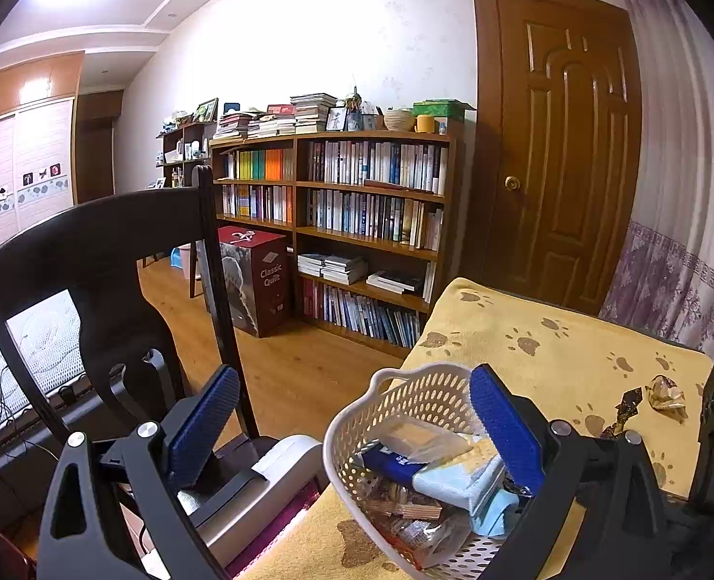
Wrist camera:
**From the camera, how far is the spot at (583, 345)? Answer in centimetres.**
About 40.9 cm.

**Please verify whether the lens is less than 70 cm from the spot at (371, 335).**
No.

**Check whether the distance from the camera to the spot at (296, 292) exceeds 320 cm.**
No.

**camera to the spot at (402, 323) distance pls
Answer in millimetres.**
About 1529 mm.

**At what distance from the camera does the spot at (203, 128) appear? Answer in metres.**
About 2.043 m.

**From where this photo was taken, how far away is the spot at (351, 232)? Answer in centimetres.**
About 150.8 cm.

